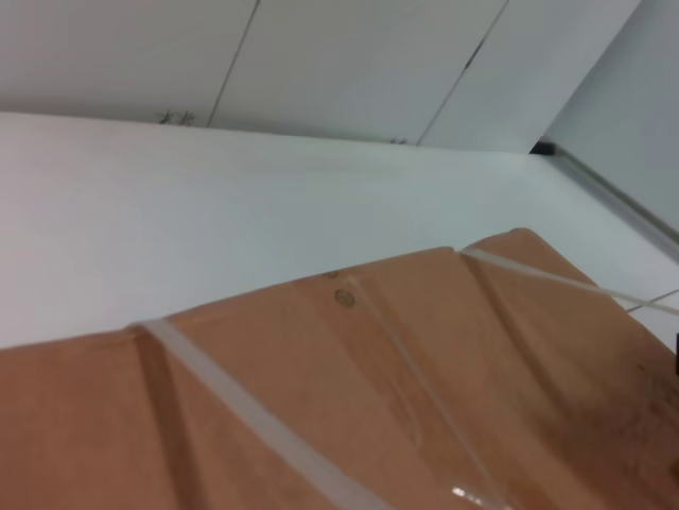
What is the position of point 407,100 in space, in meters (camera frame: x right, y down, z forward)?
(0.108, -0.225, 0.927)

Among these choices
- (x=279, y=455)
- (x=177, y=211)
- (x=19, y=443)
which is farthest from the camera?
(x=177, y=211)

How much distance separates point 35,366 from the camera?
366 mm

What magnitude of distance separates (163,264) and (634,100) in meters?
1.006

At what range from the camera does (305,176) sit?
0.744 meters

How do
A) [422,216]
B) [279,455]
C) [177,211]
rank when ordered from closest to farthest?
[279,455] < [177,211] < [422,216]

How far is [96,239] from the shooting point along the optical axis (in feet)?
1.627

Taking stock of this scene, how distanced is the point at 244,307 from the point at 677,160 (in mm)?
978

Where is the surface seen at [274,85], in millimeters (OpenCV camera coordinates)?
(-68, -201, 757)

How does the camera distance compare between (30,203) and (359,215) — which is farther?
(359,215)

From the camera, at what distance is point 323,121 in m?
0.851

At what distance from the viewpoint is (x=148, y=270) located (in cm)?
49.4

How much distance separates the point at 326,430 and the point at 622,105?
1.033 metres

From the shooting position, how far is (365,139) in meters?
0.933

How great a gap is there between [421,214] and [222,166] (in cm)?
26.5

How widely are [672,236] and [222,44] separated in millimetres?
947

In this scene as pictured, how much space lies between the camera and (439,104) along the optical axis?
98.1cm

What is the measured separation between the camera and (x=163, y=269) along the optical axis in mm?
503

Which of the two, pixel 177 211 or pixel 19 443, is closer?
pixel 19 443

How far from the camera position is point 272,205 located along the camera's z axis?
2.154ft

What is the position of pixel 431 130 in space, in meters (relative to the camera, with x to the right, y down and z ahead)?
(0.155, -0.200, 1.014)

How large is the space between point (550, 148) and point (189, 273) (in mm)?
1017

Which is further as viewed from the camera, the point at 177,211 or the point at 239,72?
the point at 239,72
